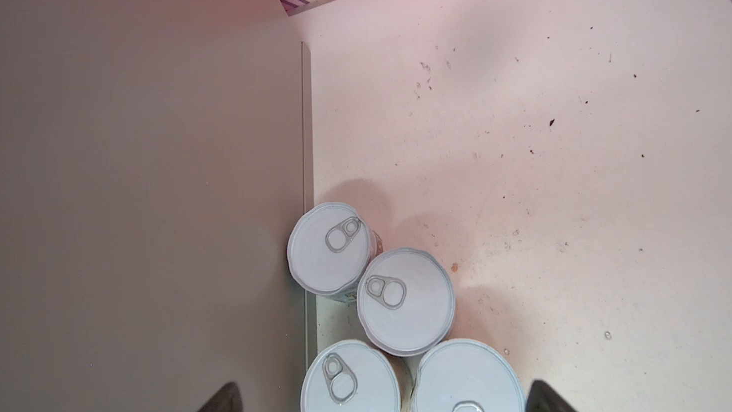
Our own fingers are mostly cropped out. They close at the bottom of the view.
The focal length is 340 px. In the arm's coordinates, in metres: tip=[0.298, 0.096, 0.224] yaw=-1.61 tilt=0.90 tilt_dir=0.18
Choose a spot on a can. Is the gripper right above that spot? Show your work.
Can: pixel (469, 394)
Going straight down, the gripper lands at: (434, 377)
Gap right in the picture ≈ 0.022 m
Gap up in the picture ≈ -0.010 m
Picture right, in the arm's axes = (cos(yaw), sin(yaw)) = (cos(-1.61), sin(-1.61)) = (-0.039, -0.999)
Picture up, in the arm's axes = (-sin(yaw), cos(yaw)) = (0.999, -0.039)
Move = gap right * picture right + gap up * picture up = 0.022 * (-0.039, -0.999) + (-0.010) * (0.999, -0.039) = (-0.011, -0.022) m
Target = tip + move = (0.298, 0.096) + (-0.011, -0.022) = (0.287, 0.074) m
Distance to move = sqrt((-0.011)^2 + (-0.022)^2) = 0.025 m
Lined up (within 0.02 m)? 0.025 >= 0.02, so no
